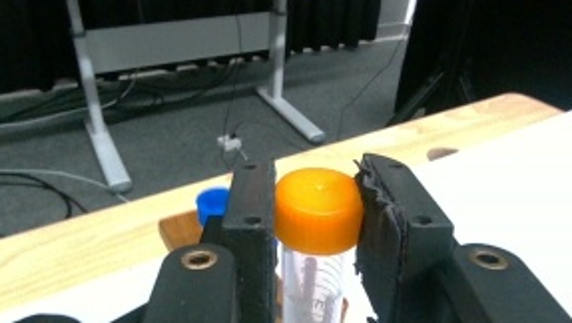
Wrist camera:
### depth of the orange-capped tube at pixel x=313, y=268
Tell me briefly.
3.6 inches from the camera.

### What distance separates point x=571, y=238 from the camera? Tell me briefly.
13.8 inches, roughly.

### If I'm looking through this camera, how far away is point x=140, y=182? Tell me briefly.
Depth: 55.6 inches.

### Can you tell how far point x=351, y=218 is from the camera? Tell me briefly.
3.4 inches or so.

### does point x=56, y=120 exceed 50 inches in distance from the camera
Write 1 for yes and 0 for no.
1

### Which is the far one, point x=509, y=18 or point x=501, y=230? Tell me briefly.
I'd go with point x=509, y=18.

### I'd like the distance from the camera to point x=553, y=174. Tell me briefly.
I'd say 16.9 inches.

